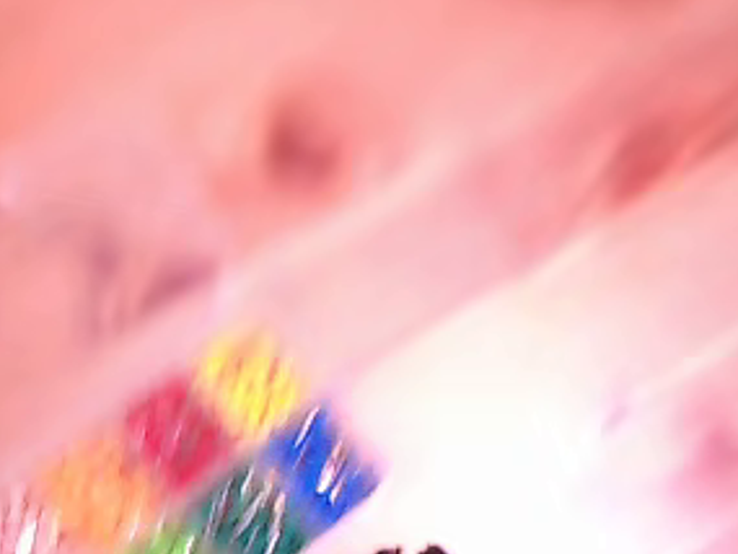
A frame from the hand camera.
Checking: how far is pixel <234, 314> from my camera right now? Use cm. 33.6 cm
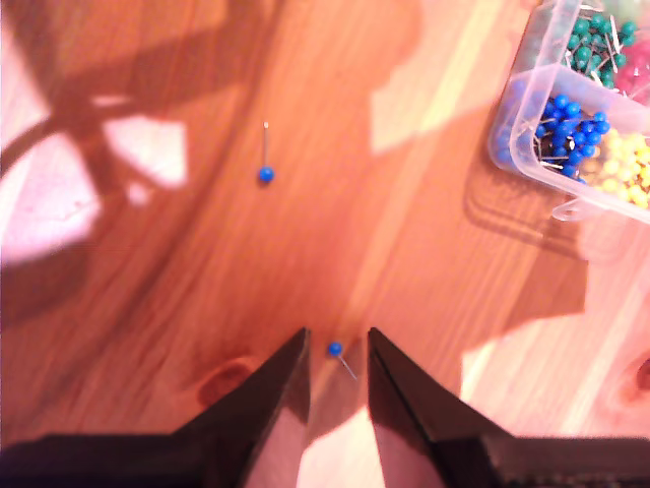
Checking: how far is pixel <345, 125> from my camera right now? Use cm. 12.4 cm
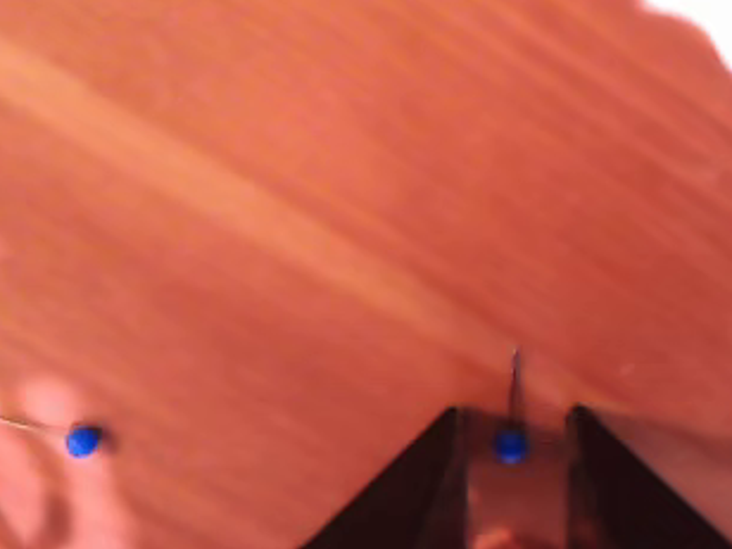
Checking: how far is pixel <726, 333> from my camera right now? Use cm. 12.2 cm
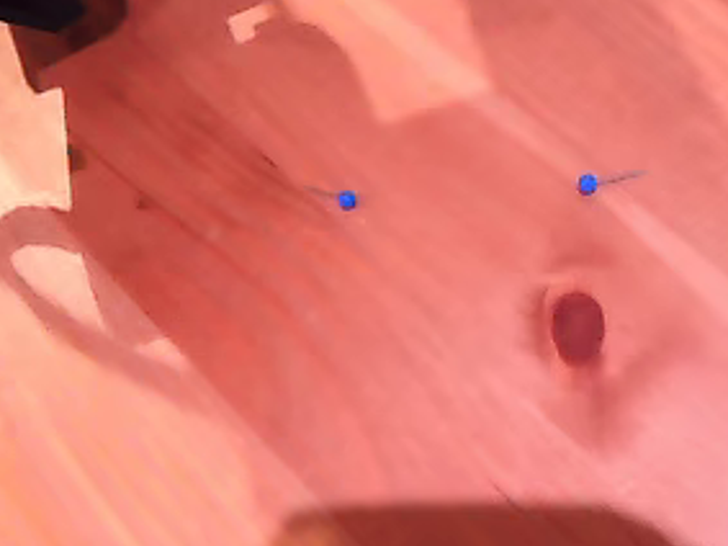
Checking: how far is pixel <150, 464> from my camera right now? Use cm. 25.5 cm
